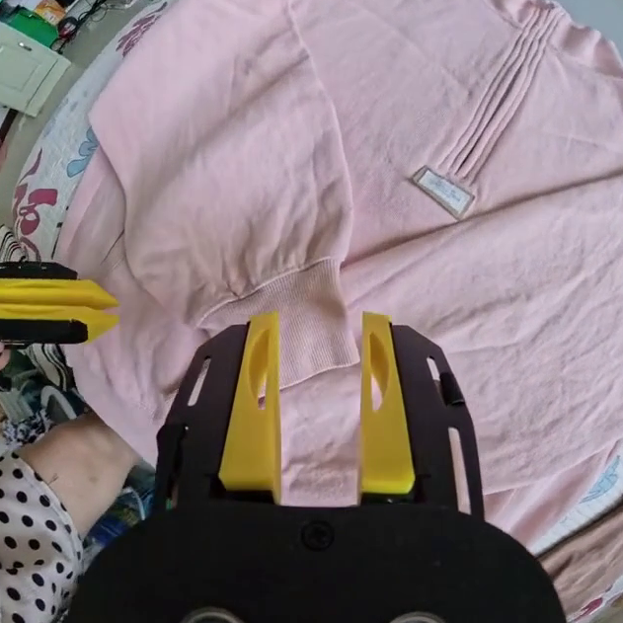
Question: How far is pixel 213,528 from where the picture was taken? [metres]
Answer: Roughly 0.044 metres from the viewpoint.

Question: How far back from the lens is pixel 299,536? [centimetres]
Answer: It's 4.3 centimetres away.

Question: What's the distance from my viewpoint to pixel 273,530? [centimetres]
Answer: 4.4 centimetres or so.

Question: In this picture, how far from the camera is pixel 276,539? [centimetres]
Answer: About 4.3 centimetres.

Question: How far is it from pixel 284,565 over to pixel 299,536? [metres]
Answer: Around 0.007 metres.

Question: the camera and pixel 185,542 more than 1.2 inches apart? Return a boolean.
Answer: true

